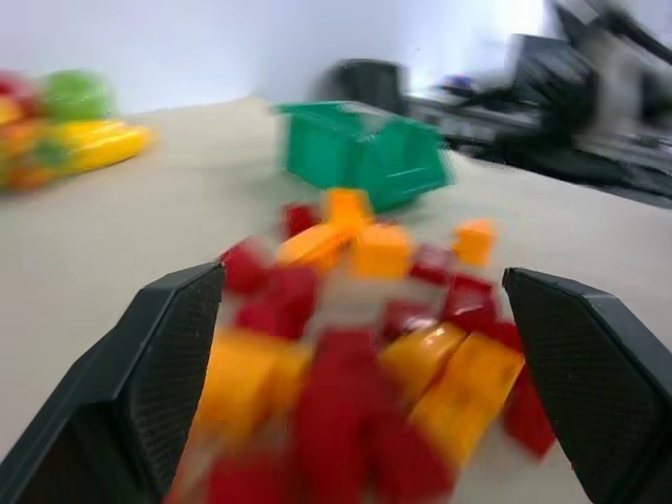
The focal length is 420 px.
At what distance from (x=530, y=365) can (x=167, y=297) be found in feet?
0.253

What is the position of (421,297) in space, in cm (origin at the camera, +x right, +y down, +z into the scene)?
(6.2, 3.2, 30.1)

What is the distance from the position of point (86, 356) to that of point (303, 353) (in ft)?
0.455

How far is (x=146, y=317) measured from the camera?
0.068m

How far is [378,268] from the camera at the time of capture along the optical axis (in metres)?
0.318

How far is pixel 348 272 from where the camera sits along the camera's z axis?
0.323 m

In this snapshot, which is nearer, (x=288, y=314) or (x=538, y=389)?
(x=538, y=389)

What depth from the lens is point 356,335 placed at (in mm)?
219

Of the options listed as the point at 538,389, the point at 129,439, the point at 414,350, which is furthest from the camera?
the point at 414,350

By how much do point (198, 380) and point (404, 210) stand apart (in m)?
0.392

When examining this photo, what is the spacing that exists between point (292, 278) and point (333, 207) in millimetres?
116

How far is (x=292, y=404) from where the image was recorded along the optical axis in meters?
0.180

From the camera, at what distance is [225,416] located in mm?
172

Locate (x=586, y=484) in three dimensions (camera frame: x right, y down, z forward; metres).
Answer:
(0.044, 0.041, 0.072)

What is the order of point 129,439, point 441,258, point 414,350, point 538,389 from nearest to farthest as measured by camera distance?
point 129,439, point 538,389, point 414,350, point 441,258

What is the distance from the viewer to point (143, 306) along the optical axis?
72mm

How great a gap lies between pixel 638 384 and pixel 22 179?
47.2cm

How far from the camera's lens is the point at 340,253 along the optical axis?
0.328 metres

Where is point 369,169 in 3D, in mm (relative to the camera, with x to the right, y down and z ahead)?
(32, -83, 407)

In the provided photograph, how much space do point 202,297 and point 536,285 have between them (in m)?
0.072

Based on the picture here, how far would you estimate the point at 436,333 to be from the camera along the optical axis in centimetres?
22.3

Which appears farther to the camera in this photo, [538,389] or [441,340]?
[441,340]

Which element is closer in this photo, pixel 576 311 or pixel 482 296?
pixel 576 311
